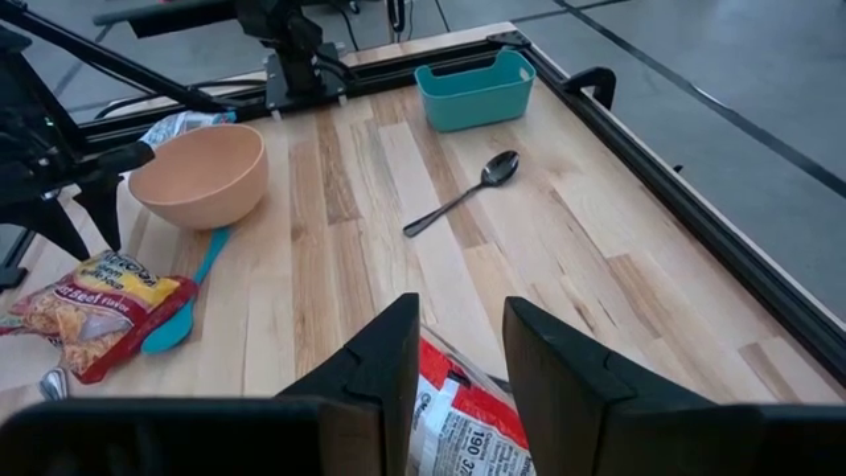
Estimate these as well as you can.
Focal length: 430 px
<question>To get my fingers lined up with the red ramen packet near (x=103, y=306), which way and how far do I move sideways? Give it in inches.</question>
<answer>The arm's lateral step to align the jaws with the red ramen packet near (x=103, y=306) is 11.7 in to the left.</answer>
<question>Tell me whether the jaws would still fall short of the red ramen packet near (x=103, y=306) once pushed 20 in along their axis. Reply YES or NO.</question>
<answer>NO.</answer>
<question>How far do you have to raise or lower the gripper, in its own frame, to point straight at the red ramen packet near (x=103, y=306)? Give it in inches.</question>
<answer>The up/down move of the end effector in its own frame that lines it up with the red ramen packet near (x=103, y=306) is 5.3 in down.</answer>
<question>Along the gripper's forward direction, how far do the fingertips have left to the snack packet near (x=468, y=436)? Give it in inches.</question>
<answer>Along where the gripper points, the separation between its tips and the snack packet near (x=468, y=436) is 2.5 in.</answer>
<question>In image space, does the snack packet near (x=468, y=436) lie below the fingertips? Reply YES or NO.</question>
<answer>YES.</answer>
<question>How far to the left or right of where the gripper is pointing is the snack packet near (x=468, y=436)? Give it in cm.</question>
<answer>To be in line with the snack packet near (x=468, y=436), the fingertips should slide 1.1 cm to the right.</answer>
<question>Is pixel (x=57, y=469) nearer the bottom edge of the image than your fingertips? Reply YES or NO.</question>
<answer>YES.</answer>
